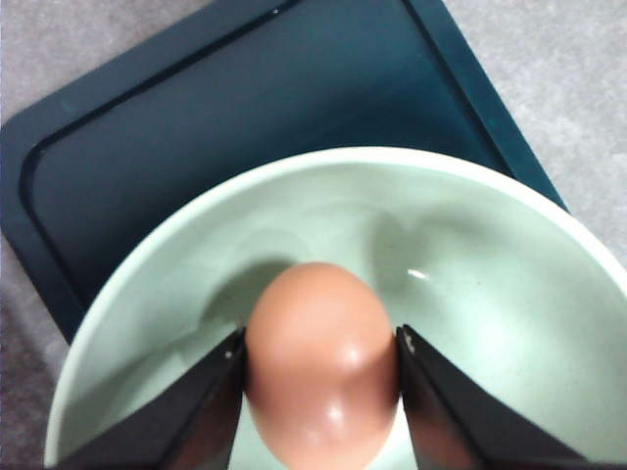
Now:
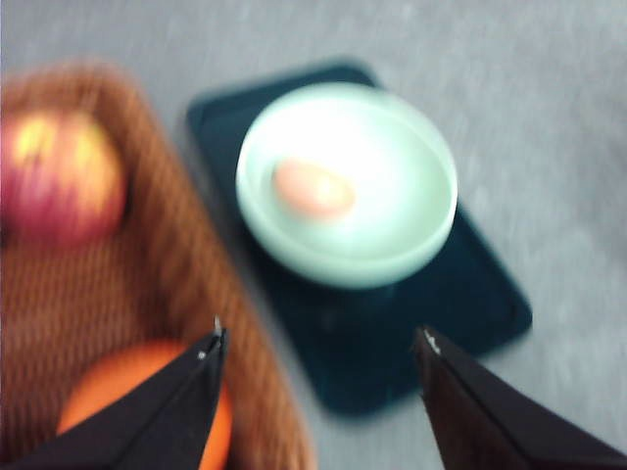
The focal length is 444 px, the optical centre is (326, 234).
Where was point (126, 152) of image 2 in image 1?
out of view
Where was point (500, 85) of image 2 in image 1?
out of view
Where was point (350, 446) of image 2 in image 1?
out of view
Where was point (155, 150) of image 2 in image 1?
out of view
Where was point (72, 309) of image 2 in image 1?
out of view
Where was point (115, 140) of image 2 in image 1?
out of view
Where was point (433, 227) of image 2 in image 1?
out of view
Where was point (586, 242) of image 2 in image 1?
out of view
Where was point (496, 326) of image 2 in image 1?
out of view
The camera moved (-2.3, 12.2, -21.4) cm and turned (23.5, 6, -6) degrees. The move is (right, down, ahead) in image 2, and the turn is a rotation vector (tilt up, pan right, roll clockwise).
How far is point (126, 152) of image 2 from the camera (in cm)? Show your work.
Same point in image 1: out of view, so can't triangulate
Estimated depth ≈ 27.1 cm
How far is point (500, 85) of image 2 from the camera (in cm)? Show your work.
Same point in image 1: out of view, so can't triangulate
Estimated depth ≈ 41.5 cm
